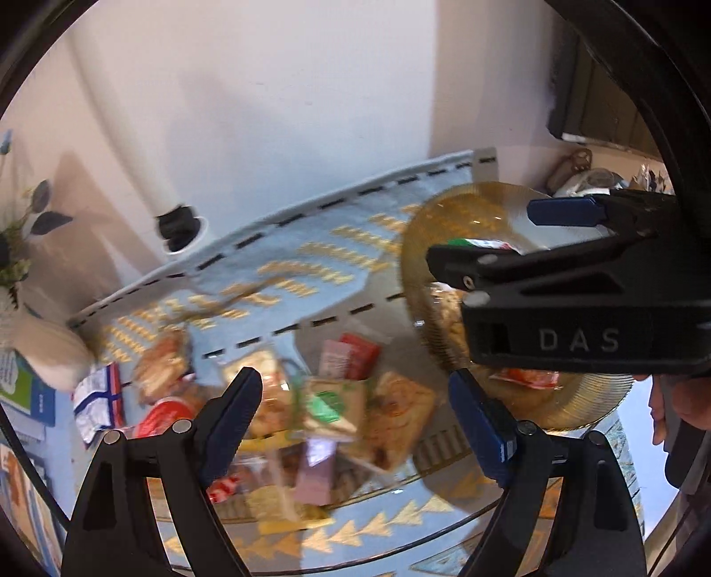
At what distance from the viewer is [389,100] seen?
0.223 metres

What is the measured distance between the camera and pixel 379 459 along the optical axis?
173 mm

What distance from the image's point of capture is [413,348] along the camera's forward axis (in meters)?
0.252

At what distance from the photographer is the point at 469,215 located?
0.972 feet

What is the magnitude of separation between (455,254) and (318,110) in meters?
0.210

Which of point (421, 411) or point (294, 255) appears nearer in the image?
point (421, 411)

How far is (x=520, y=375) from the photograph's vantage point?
0.647 feet

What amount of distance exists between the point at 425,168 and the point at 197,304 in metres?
0.263

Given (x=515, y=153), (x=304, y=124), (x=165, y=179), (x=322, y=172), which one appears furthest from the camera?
(x=515, y=153)

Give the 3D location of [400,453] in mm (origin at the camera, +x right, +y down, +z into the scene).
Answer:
(34, 113, 174)

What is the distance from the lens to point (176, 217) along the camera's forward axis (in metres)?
0.177

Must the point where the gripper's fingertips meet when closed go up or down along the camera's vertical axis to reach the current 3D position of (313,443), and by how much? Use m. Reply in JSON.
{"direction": "down", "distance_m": 0.072}

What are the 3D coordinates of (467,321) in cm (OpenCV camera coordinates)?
(2.9, 0.6, 6.4)

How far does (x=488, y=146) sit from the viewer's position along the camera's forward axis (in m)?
0.294

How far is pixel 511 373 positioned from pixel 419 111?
0.278 m

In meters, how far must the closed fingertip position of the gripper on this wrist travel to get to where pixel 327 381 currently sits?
0.069

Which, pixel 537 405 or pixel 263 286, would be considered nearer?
pixel 537 405

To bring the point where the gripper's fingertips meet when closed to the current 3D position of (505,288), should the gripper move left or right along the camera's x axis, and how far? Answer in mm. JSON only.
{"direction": "right", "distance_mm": 41}

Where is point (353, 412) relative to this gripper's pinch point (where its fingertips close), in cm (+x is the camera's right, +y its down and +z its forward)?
(0.0, 4.5, 4.9)

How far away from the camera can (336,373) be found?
0.722ft

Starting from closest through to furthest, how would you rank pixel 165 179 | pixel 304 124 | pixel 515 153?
1. pixel 165 179
2. pixel 304 124
3. pixel 515 153

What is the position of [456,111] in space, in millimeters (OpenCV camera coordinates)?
(119, -216, 246)

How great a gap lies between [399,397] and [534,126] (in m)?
0.407

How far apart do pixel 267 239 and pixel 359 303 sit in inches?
4.46

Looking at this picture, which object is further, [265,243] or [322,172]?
[322,172]

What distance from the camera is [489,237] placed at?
0.982 ft

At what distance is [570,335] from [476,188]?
293mm
